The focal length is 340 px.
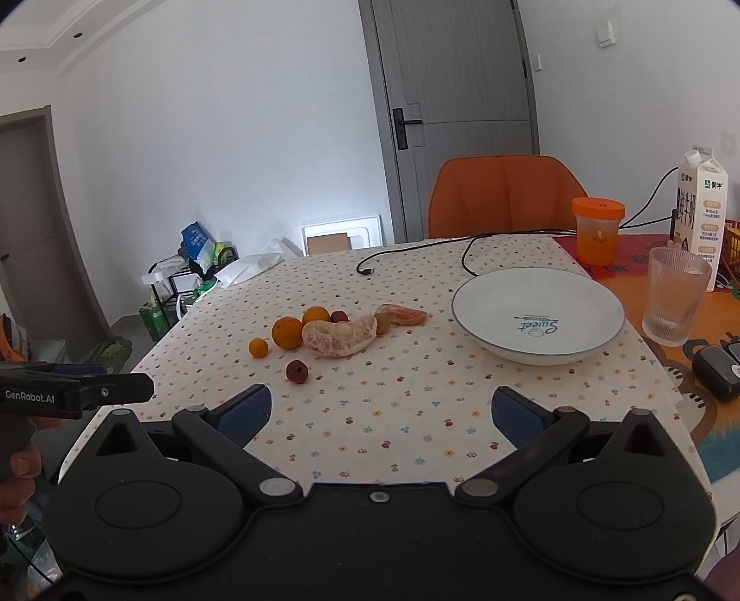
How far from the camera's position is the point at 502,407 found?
4.70 inches

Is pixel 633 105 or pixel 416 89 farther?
pixel 416 89

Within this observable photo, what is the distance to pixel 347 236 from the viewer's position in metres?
1.952

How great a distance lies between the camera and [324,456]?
271 mm

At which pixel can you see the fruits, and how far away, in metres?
(338, 340), 0.396 metres

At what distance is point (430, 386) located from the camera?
331 mm

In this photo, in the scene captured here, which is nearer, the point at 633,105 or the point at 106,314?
the point at 633,105

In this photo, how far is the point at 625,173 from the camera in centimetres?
92.1

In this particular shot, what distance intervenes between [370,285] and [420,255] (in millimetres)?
150

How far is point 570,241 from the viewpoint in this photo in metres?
0.631

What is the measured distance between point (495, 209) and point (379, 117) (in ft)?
3.654

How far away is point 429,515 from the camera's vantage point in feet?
0.162

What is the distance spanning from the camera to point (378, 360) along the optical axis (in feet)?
1.257

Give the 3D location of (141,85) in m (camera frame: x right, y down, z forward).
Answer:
(-1.606, -1.486, 1.546)

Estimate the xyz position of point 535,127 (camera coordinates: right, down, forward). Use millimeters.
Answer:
(869, -996, 1605)

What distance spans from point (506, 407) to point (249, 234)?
2149 millimetres

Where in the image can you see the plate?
(486, 333)

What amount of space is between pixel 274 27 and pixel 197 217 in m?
1.307
